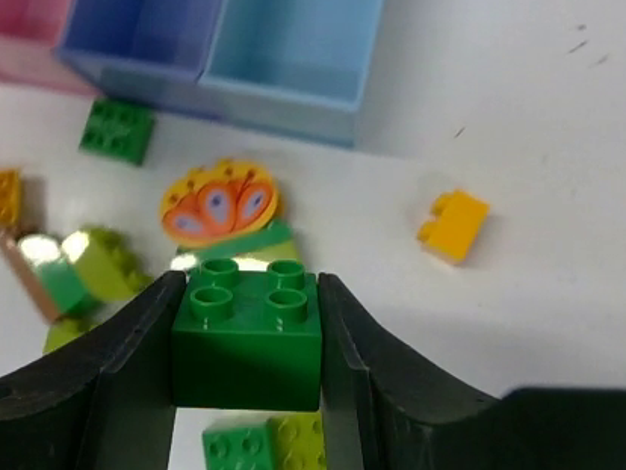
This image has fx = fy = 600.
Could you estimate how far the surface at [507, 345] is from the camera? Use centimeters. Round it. About 32 cm
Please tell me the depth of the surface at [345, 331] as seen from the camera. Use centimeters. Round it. About 10 cm
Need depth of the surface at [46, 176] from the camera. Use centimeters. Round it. About 34 cm
